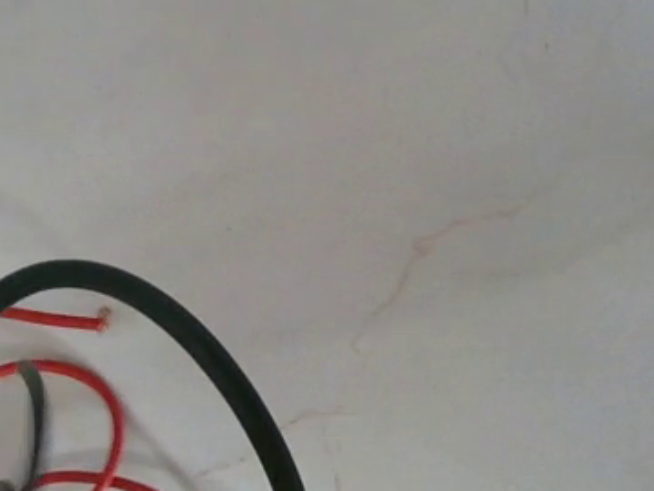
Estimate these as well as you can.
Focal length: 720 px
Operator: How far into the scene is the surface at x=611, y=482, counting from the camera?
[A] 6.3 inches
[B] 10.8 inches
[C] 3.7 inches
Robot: [A] 6.3 inches
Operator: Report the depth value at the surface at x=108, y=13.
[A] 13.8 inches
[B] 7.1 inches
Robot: [B] 7.1 inches
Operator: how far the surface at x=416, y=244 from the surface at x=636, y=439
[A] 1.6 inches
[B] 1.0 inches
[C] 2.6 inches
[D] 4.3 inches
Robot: [C] 2.6 inches
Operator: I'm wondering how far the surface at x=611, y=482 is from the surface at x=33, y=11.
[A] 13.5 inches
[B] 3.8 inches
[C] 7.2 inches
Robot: [C] 7.2 inches
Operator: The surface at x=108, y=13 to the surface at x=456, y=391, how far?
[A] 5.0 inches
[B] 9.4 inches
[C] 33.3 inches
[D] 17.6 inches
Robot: [A] 5.0 inches
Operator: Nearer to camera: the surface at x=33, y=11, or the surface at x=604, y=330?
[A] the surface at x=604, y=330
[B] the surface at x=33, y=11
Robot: [A] the surface at x=604, y=330
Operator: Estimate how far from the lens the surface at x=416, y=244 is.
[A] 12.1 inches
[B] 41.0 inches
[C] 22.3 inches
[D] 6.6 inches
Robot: [D] 6.6 inches
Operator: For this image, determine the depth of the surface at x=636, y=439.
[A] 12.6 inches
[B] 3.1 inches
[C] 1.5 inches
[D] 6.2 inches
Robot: [D] 6.2 inches
